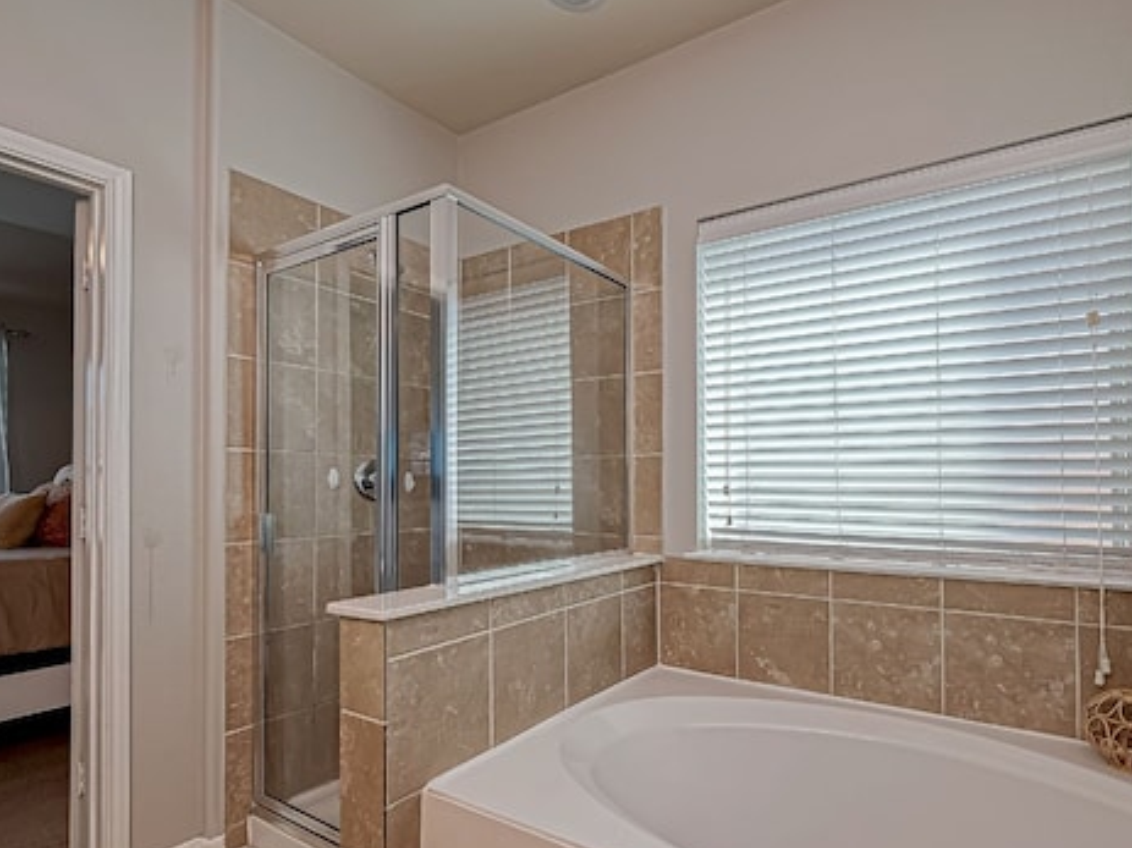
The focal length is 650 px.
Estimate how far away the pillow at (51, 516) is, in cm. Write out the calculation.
Edge pixels: (62, 487), (59, 548)
Physical size ≈ 33.9 cm
Size in pixels = √((62 − 59)² + (548 − 487)²) = 61 px
Distance = focal length × physical size / size in pixels = 650 × 33.9 / 61 = 361.2 cm
